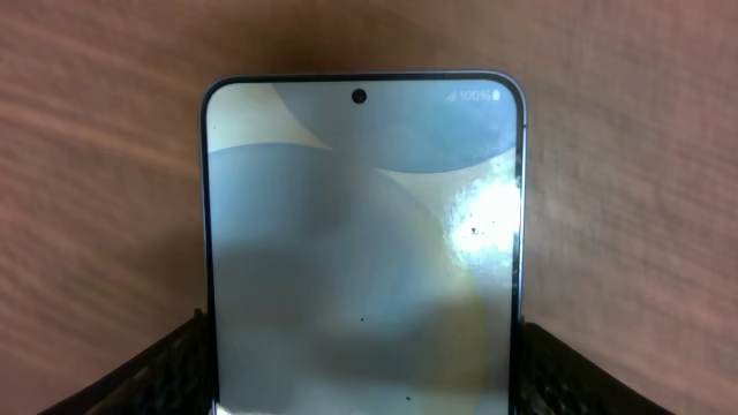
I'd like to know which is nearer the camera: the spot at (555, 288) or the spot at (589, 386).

spot at (589, 386)

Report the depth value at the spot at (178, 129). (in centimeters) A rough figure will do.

10

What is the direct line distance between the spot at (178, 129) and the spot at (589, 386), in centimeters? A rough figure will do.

11

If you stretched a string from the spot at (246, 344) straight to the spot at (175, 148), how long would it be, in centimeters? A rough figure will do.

5

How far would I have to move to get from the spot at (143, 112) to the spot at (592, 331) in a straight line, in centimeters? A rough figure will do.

13

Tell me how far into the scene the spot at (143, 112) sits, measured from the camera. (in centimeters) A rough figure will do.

10

